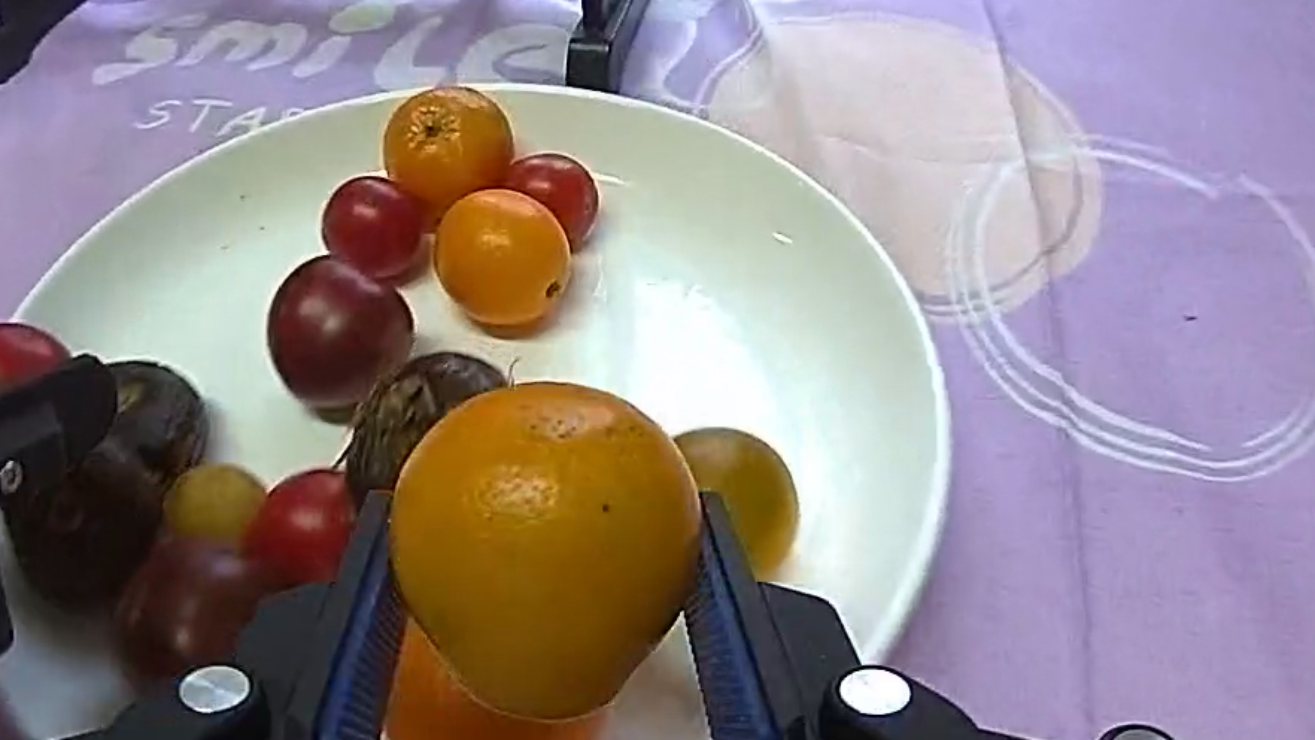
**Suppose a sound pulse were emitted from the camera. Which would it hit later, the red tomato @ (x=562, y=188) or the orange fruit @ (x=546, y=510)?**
the red tomato

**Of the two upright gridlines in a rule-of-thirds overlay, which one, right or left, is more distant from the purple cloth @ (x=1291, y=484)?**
left

